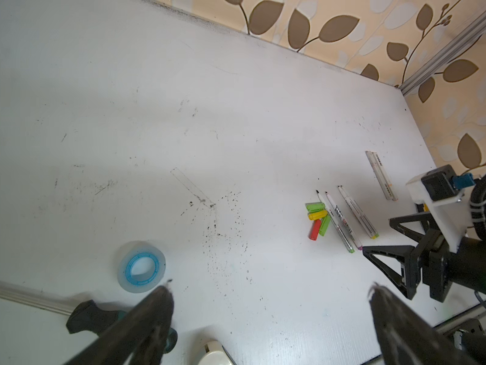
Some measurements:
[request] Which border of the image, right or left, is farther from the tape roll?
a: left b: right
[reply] b
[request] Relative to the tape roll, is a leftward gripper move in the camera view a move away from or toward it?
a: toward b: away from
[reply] a
